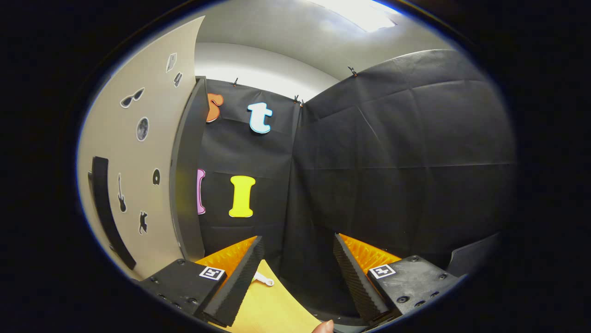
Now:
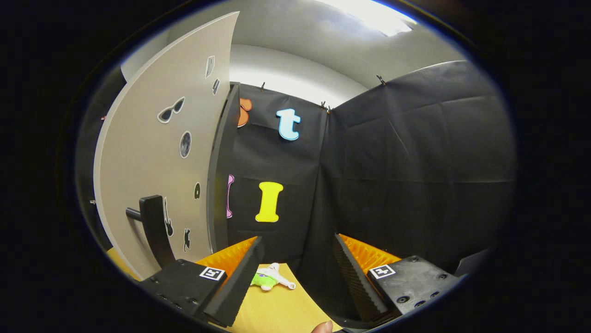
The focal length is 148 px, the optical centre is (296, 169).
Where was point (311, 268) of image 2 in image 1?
[292, 264]
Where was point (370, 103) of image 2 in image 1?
[341, 93]
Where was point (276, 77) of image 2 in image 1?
[249, 72]
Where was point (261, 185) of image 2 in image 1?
[233, 179]
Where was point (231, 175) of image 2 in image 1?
[201, 170]
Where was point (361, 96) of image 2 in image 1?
[333, 88]
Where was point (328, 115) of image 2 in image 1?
[301, 109]
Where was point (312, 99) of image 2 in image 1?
[286, 93]
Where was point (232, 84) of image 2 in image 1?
[197, 78]
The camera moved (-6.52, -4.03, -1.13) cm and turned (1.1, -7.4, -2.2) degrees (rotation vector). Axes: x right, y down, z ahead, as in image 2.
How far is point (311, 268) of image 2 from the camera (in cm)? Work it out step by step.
Match in image 1: (292, 264)
Lens distortion: too large to triangulate
Estimated depth: about 104.7 cm
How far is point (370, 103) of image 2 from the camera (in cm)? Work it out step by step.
Match in image 1: (341, 93)
Lens distortion: too large to triangulate
Estimated depth: about 77.8 cm
